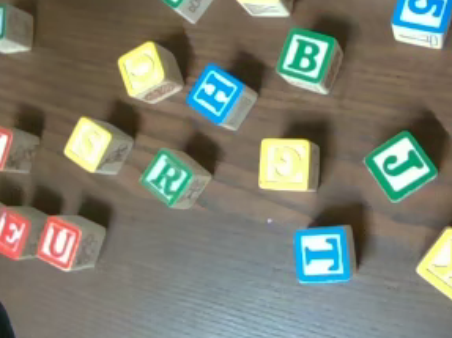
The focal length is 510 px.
Query: Teleop here, how wide is the green cube at column 309, row 65 so I can set the jaws?
Result: 3.6 centimetres.
Query: please estimate depth for the green cube at column 309, row 65
Result: 30.7 centimetres.
Query: Q: distance between the green cube at column 309, row 65 and the blue cube at column 424, row 8?
Result: 7.2 centimetres.
